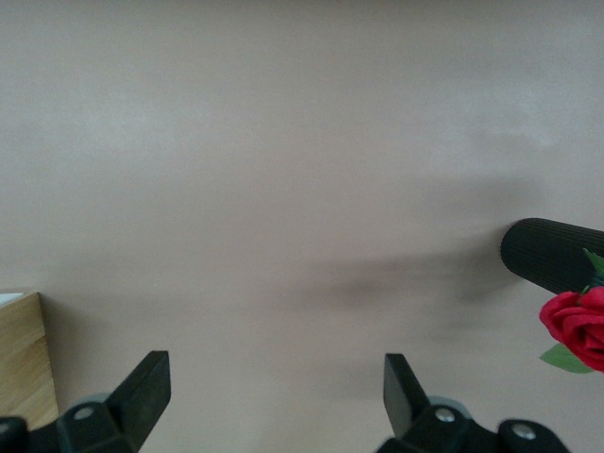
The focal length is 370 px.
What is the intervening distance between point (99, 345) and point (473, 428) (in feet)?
2.164

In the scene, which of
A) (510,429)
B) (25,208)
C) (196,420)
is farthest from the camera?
(196,420)

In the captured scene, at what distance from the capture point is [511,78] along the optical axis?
536mm

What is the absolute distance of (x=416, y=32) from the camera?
0.526 meters

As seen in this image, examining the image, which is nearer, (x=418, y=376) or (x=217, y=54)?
(x=217, y=54)

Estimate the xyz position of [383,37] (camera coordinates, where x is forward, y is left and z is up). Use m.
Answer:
(0.528, -0.115, 0.278)

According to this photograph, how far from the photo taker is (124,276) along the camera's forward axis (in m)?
0.591

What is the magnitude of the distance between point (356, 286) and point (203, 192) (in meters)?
0.284

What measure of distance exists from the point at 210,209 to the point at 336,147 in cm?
21.7

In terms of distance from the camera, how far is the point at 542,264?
46.8 cm

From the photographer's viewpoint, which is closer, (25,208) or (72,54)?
(72,54)

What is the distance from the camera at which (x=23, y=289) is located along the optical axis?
59.6 centimetres

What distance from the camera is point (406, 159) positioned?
55.7 cm

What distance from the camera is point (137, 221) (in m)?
0.576

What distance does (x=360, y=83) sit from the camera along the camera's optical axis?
539 millimetres

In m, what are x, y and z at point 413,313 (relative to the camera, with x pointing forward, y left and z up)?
(0.598, -0.179, -0.141)

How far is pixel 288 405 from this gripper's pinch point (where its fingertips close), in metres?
0.526

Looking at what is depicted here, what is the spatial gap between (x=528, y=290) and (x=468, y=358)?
0.149 m

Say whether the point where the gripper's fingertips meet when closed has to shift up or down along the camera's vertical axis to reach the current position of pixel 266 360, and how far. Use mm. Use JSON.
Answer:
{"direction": "down", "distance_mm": 164}

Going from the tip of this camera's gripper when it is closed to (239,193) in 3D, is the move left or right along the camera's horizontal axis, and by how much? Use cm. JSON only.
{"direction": "left", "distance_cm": 9.1}

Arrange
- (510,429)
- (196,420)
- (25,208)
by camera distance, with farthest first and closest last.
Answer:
(196,420)
(25,208)
(510,429)

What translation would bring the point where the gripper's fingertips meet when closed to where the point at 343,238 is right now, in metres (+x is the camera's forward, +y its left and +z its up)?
(0.414, -0.072, 0.044)

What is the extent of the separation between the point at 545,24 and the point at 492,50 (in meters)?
0.081

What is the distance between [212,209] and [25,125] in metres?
0.310

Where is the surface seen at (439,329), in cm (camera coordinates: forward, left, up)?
(60.2, -22.3, -16.9)

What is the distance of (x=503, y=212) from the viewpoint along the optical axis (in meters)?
0.569

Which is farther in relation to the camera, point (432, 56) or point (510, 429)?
point (432, 56)
